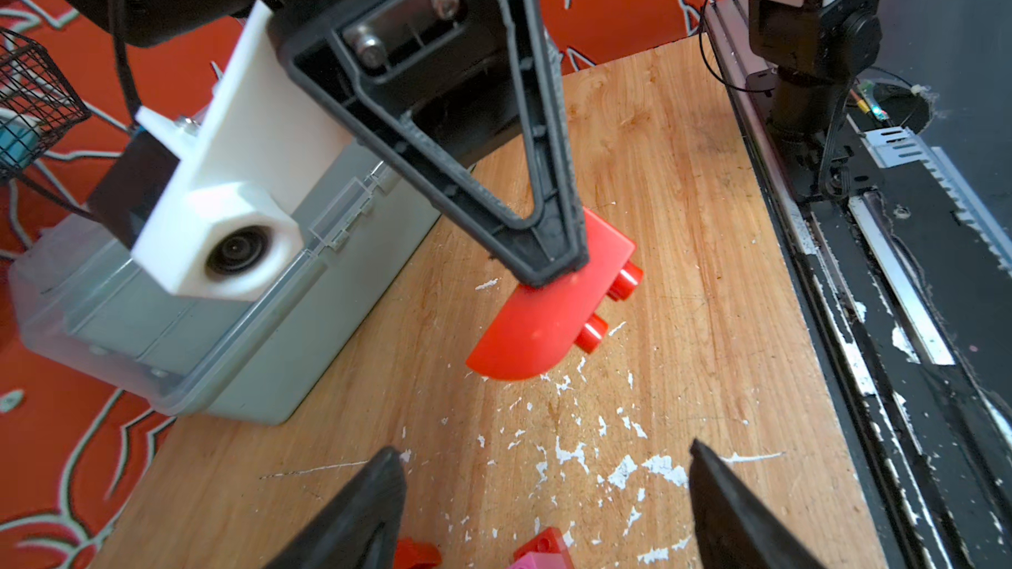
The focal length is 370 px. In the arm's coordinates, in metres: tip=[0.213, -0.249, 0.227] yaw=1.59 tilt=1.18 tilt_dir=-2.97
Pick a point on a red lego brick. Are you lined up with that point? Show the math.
Red lego brick: at (547, 321)
Where the gripper would land if lowered straight down: (652, 533)
Gap right in the picture ≈ 0.010 m (measured in the arm's xy plane; from this camera angle, the point appears left of the landing spot)
Gap up in the picture ≈ 0.027 m
Picture right, in the arm's axes = (cos(yaw), sin(yaw)) = (cos(1.59), sin(1.59)) = (-0.019, 1.000)
Picture up, in the arm's axes = (-sin(yaw), cos(yaw)) = (-1.000, -0.019)
Move = gap right * picture right + gap up * picture up = 0.010 * (-0.019, 1.000) + 0.027 * (-1.000, -0.019) = (-0.027, 0.009) m
Goal = tip + move = (0.213, -0.249) + (-0.027, 0.009) = (0.186, -0.240) m
Length of the move = sqrt((-0.027)^2 + 0.009^2) = 0.028 m
Lined up (within 0.02 m)? 0.028 >= 0.02, so no
